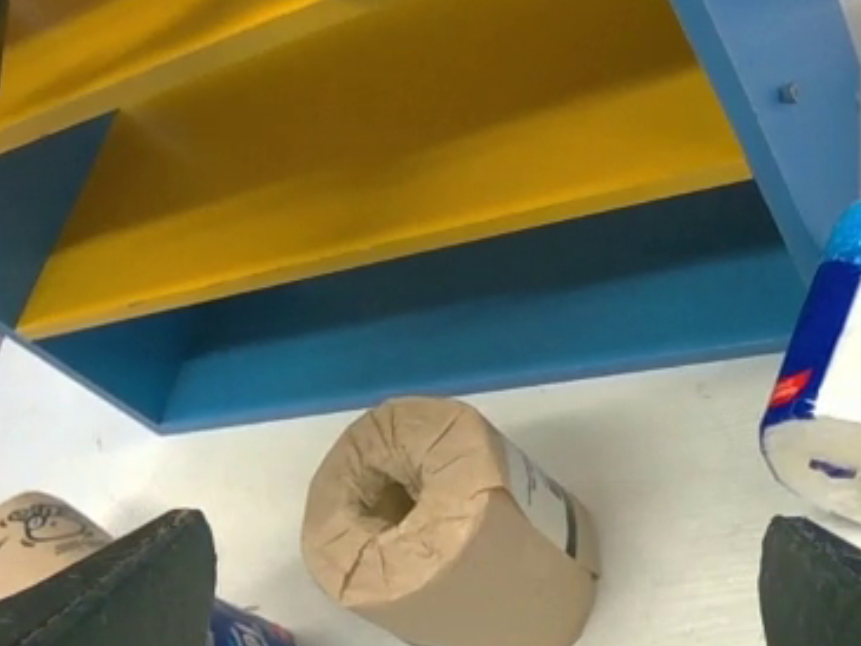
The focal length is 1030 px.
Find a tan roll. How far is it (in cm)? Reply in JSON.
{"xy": [447, 526], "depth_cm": 43.6}
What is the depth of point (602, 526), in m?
0.53
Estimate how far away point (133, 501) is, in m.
0.74
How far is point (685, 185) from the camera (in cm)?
43.5
